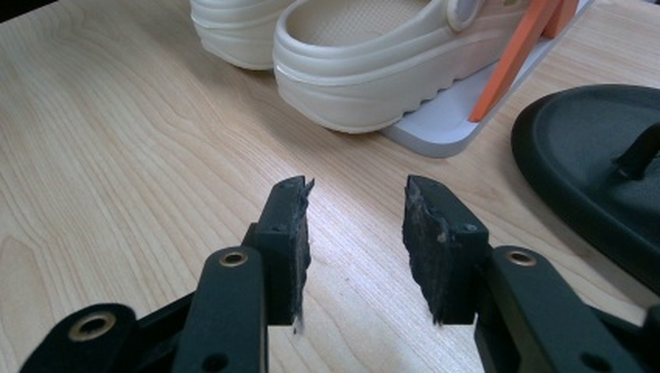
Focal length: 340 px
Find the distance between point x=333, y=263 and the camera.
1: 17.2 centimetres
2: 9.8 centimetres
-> 1: 17.2 centimetres
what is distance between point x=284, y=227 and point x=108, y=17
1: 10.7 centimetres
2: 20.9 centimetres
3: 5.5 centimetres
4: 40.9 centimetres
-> 4: 40.9 centimetres
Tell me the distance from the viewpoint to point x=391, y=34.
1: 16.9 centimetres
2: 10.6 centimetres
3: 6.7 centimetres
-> 1: 16.9 centimetres
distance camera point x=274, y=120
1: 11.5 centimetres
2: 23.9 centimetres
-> 2: 23.9 centimetres
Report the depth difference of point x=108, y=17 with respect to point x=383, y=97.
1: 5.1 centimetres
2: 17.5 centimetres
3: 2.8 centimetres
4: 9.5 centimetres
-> 2: 17.5 centimetres
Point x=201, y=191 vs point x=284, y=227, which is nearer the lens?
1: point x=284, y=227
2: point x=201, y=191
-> 1: point x=284, y=227
